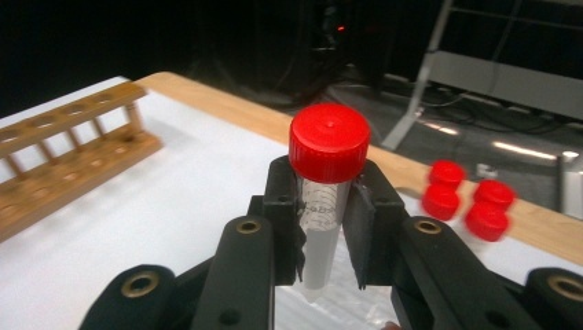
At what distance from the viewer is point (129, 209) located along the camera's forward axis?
1.036 feet

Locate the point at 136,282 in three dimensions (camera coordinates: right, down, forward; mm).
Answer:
(-29, 22, 56)

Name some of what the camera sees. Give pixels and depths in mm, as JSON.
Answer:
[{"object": "bright red cap", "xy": [327, 142], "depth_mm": 71}, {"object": "tube", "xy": [323, 227], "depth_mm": 91}]

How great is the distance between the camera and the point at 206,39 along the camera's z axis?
58.78 inches

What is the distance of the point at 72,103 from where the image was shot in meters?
0.312

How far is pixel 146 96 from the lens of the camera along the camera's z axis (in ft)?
1.657

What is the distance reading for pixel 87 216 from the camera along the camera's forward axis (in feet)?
1.005

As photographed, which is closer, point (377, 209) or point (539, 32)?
point (377, 209)

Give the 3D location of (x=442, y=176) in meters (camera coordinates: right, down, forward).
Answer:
(0.092, 0.008, 0.182)

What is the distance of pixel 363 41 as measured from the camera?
1812 millimetres

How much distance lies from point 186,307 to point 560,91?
5.528ft

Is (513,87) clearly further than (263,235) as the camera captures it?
Yes

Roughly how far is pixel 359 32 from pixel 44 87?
165.2 cm

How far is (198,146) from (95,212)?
144 millimetres

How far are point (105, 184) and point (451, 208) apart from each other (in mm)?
352

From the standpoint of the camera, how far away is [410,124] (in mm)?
1588

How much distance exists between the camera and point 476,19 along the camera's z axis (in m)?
1.554

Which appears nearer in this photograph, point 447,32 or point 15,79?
point 15,79
